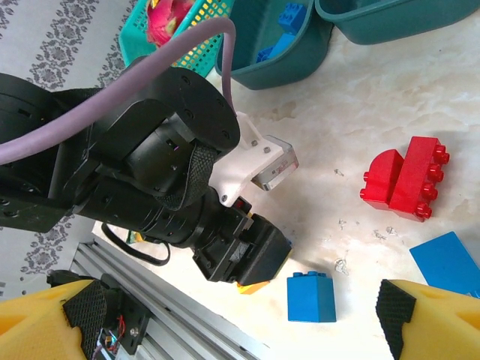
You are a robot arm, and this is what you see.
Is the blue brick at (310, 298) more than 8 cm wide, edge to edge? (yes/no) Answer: No
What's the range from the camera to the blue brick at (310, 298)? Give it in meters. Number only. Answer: 0.257
